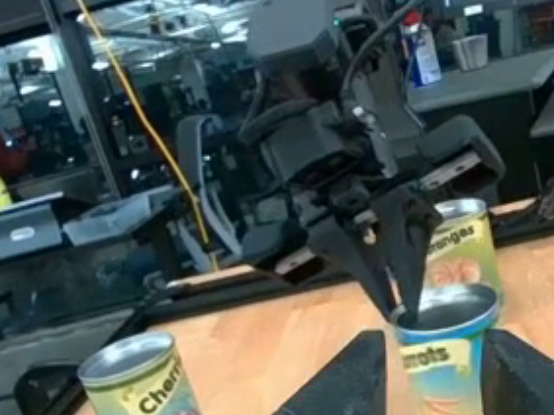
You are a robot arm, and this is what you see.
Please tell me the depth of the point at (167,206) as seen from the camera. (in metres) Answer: approx. 2.266 metres
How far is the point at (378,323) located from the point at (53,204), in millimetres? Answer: approx. 1658 millimetres
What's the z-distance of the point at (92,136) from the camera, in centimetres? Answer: approx. 347.4 centimetres
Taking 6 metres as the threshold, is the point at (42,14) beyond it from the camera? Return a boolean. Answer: false
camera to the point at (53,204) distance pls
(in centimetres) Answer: approx. 208.2 centimetres
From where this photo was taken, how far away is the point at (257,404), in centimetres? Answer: approx. 54.3 centimetres
